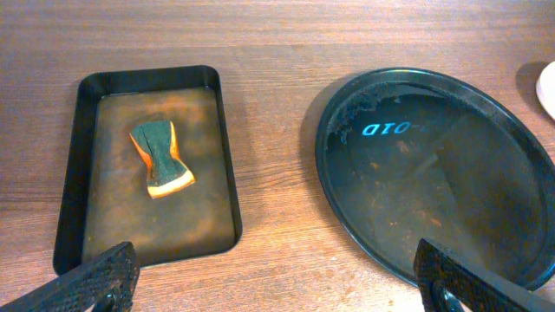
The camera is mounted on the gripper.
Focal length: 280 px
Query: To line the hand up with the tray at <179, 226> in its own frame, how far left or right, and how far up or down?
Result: Move 11.6 centimetres to the left and 15.0 centimetres down.
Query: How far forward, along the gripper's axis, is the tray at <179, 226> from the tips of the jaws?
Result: 19.3 centimetres in the pointing direction.
